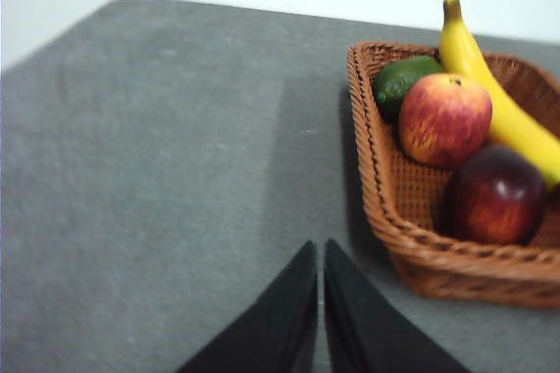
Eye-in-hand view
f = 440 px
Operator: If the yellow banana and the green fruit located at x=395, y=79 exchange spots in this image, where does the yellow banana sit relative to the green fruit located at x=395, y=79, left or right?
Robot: left
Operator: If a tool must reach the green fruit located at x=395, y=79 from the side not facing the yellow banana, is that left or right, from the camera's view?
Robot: left
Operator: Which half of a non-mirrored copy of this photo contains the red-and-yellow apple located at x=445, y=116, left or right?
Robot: right
